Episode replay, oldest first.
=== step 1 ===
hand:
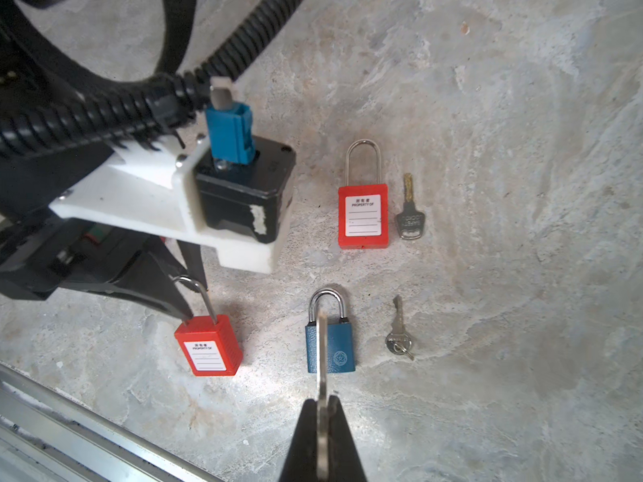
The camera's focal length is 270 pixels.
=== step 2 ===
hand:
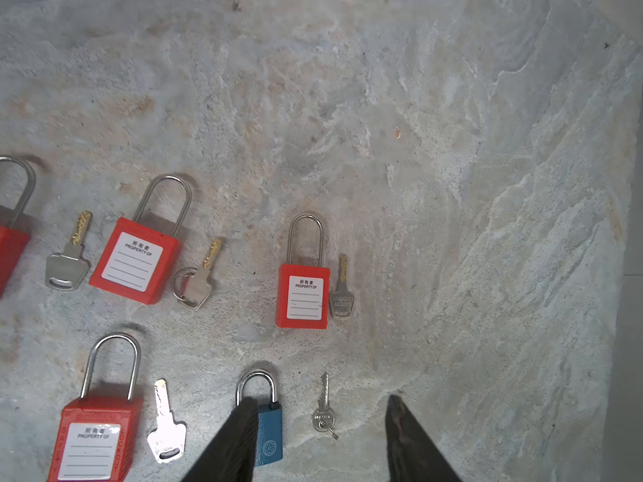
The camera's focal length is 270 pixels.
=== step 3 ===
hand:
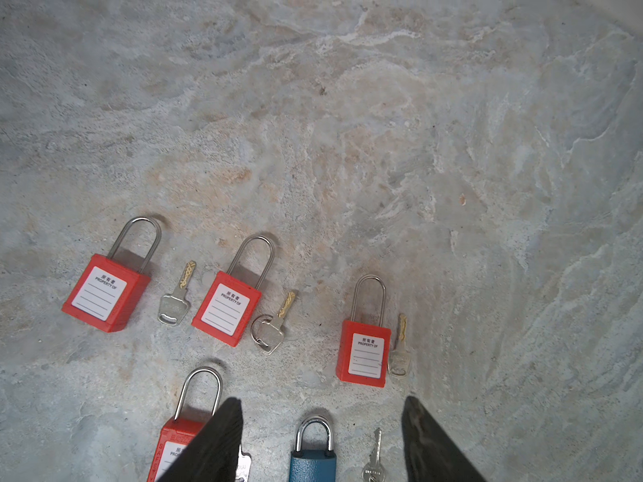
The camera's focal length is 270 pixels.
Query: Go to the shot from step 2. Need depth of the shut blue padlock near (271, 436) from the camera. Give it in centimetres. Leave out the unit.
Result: 19.1
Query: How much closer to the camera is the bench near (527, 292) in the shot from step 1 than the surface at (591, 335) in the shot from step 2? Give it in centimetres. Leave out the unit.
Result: 11.9
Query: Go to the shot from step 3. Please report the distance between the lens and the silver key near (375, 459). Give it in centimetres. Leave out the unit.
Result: 22.4
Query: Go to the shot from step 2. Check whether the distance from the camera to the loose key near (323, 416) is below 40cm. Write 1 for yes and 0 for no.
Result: 1
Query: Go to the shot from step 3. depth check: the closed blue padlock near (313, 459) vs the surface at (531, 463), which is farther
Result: surface at (531, 463)
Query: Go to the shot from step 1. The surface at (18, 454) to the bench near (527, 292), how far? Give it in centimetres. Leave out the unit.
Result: 49.8
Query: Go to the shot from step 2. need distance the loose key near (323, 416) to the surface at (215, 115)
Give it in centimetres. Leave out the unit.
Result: 24.8
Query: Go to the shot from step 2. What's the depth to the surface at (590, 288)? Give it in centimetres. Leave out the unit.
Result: 33.0
